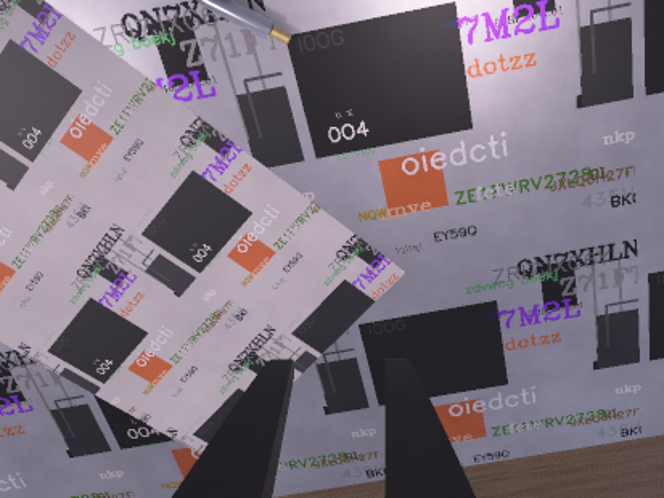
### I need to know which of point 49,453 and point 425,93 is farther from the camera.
Point 49,453 lies farther out.

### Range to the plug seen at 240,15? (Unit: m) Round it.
It's about 0.35 m away.

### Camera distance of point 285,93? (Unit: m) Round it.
Maybe 0.37 m.

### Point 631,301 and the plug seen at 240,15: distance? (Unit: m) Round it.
Roughly 0.30 m in a straight line.

